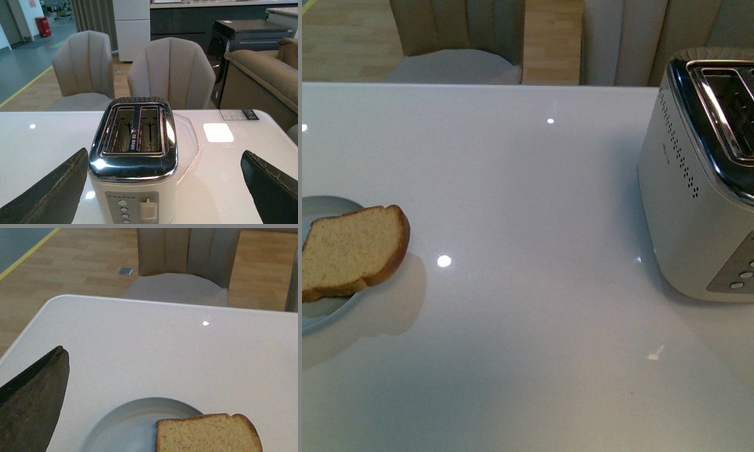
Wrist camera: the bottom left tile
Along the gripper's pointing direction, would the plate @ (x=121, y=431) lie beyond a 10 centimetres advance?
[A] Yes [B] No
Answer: A
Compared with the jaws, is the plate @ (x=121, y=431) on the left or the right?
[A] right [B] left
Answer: B
